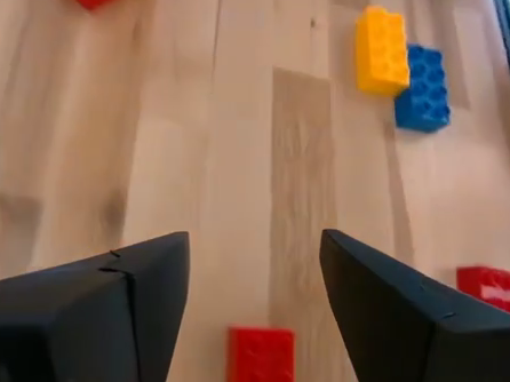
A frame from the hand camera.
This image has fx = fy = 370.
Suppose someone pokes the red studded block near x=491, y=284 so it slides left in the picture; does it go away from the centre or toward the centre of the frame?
Toward the centre.

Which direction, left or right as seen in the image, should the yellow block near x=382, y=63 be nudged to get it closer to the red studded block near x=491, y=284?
Right.

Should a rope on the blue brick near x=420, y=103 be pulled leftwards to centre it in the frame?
Yes.

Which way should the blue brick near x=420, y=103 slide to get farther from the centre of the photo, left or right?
Right.

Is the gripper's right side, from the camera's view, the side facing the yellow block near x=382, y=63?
Yes.

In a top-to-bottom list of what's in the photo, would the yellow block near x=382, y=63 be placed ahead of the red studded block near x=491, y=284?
Yes.

